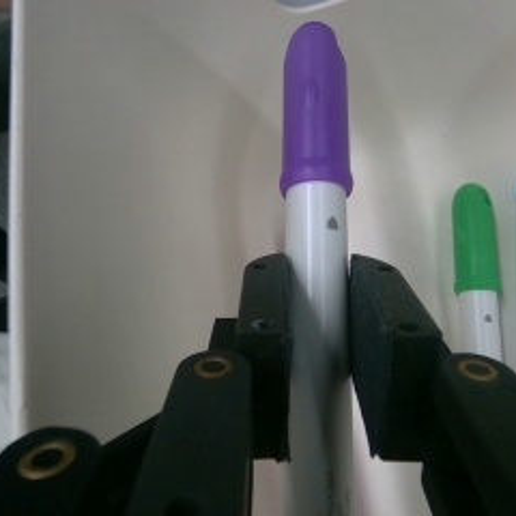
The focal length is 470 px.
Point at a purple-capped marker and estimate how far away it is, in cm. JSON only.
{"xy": [317, 140], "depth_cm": 10.4}
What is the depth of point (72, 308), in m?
0.08
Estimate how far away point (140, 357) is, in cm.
8.1
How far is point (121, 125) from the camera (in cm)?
11.4
